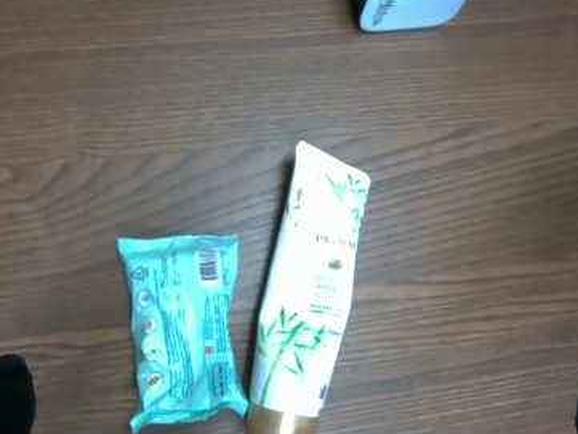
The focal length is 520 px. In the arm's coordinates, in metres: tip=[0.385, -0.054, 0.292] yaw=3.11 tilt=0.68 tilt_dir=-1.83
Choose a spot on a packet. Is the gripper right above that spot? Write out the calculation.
Packet: at (183, 266)
Going straight down, the gripper lands at: (223, 330)
Offset right in the picture ≈ -0.029 m
Offset up in the picture ≈ 0.043 m
Picture right, in the arm's axes = (cos(yaw), sin(yaw)) = (cos(3.11), sin(3.11)) = (-1.000, 0.032)
Picture up, in the arm's axes = (-sin(yaw), cos(yaw)) = (-0.032, -1.000)
Move = offset right × picture right + offset up × picture up = -0.029 × (-1.000, 0.032) + 0.043 × (-0.032, -1.000) = (0.028, -0.044) m
Goal = tip + move = (0.385, -0.054) + (0.028, -0.044) = (0.413, -0.098) m
Length of the move = √(0.028² + (-0.044)²) = 0.052 m
Lined up (within 0.02 m)? 0.052 ≥ 0.02, so no
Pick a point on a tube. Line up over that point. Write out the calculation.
Tube: at (306, 297)
Going straight down, the gripper lands at: (223, 330)
Offset right in the picture ≈ 0.055 m
Offset up in the picture ≈ 0.023 m
Picture right, in the arm's axes = (cos(yaw), sin(yaw)) = (cos(3.11), sin(3.11)) = (-1.000, 0.032)
Picture up, in the arm's axes = (-sin(yaw), cos(yaw)) = (-0.032, -1.000)
Move = offset right × picture right + offset up × picture up = 0.055 × (-1.000, 0.032) + 0.023 × (-0.032, -1.000) = (-0.056, -0.021) m
Goal = tip + move = (0.385, -0.054) + (-0.056, -0.021) = (0.329, -0.075) m
Length of the move = √((-0.056)² + (-0.021)²) = 0.060 m
Lined up before the move (within 0.02 m)? 0.060 ≥ 0.02, so no
